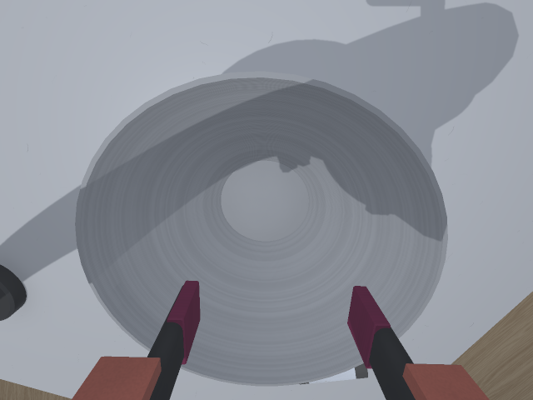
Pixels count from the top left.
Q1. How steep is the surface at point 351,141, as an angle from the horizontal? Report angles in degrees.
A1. 60 degrees

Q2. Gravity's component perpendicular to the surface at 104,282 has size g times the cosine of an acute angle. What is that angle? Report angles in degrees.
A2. 73 degrees

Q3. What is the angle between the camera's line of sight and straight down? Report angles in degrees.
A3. 23 degrees

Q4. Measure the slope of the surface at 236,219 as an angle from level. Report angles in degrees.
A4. 0 degrees

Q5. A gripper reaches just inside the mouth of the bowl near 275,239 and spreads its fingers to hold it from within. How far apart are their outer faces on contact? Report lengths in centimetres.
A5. 23.8 cm

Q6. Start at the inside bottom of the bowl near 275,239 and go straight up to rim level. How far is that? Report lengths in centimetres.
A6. 11.5 cm

